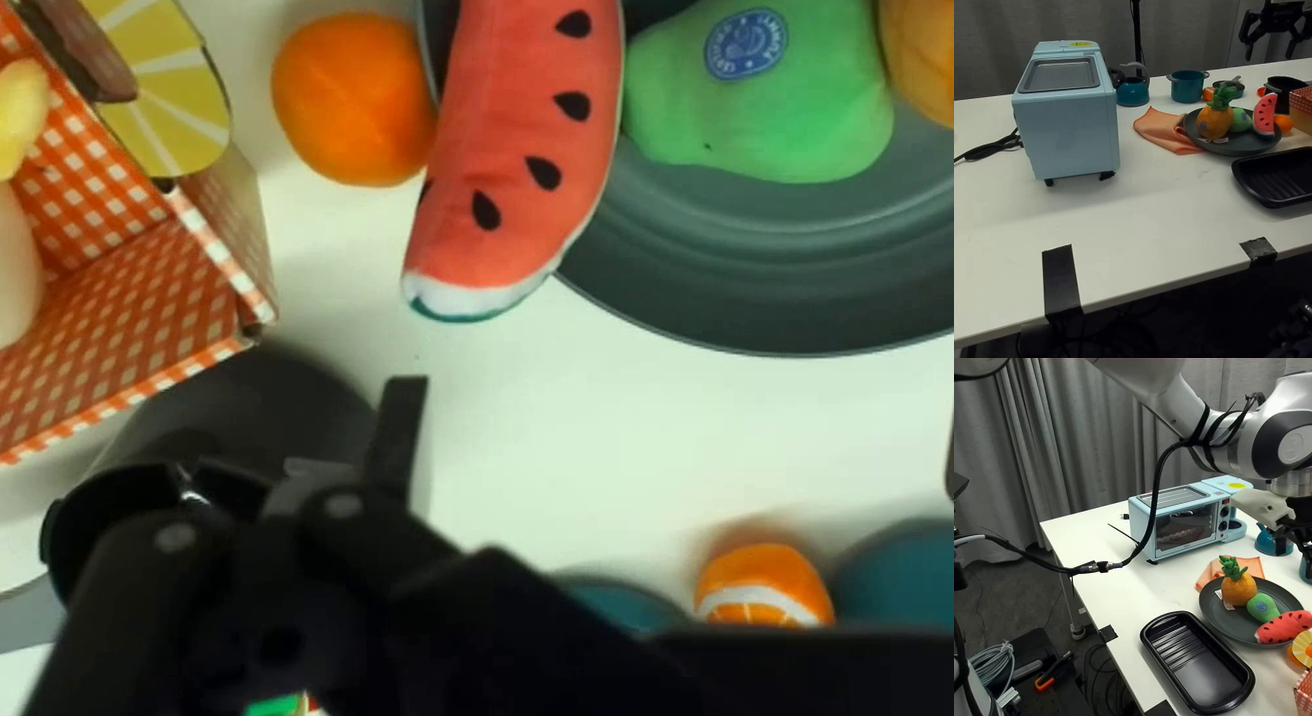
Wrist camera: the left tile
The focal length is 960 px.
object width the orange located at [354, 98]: 0.048m.
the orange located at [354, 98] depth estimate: 0.293m.
